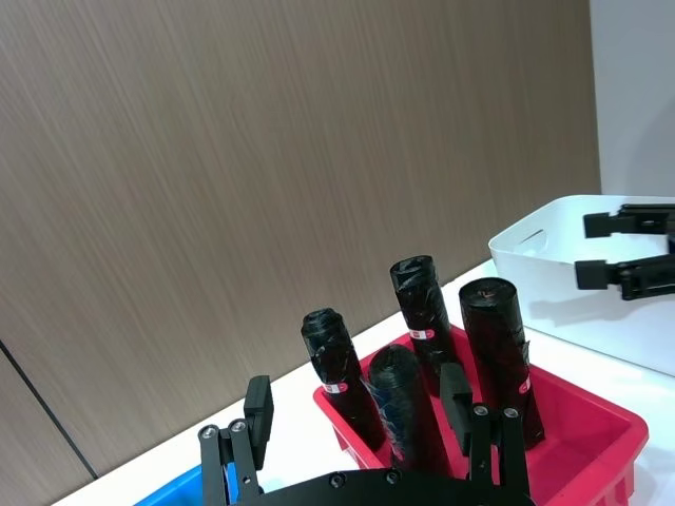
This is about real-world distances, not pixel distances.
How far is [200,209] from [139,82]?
157 millimetres

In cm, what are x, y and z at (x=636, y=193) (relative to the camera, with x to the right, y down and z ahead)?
(57.2, -10.4, 79.1)

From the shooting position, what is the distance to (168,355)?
53.3 centimetres

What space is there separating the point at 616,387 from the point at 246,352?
0.44m

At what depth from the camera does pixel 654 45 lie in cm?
67.9

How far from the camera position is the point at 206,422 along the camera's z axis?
56.8cm

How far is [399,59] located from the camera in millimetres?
596

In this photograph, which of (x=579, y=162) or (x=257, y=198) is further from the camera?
(x=579, y=162)

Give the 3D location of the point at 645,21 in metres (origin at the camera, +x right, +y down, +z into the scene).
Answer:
(0.504, -0.371, 0.677)

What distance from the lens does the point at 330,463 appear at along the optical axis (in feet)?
1.46

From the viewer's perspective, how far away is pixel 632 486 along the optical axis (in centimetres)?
30.7

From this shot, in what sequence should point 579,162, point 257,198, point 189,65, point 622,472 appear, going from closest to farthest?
point 622,472
point 189,65
point 257,198
point 579,162

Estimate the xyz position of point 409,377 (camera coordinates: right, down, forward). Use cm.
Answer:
(4.9, 9.1, 28.9)

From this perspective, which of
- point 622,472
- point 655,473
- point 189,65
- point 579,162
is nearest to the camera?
point 622,472

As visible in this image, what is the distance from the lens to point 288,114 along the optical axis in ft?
1.78

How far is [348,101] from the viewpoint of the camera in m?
0.58

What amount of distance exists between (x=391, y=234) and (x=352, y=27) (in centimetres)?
29.8

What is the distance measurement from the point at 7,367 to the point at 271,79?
45.2 cm

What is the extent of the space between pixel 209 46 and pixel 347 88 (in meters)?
0.19

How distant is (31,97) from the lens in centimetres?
42.5

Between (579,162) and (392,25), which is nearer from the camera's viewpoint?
(392,25)

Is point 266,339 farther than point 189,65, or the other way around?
point 266,339

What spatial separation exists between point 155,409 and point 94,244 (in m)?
0.23
